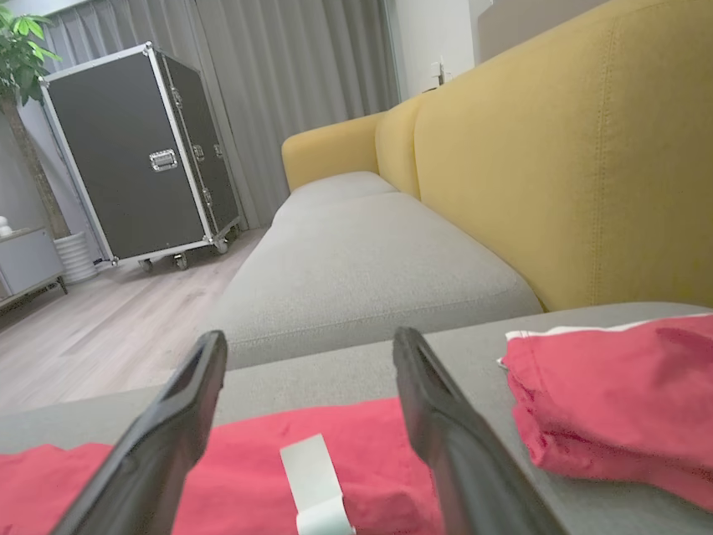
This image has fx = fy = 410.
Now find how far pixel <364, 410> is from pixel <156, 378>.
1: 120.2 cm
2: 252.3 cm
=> 1: 120.2 cm
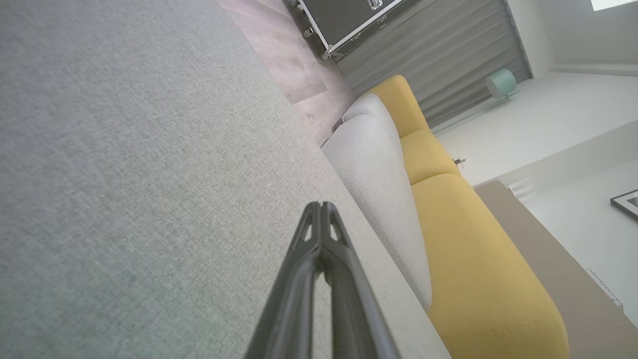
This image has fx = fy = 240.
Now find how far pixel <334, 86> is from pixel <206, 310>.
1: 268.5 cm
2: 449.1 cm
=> 1: 268.5 cm
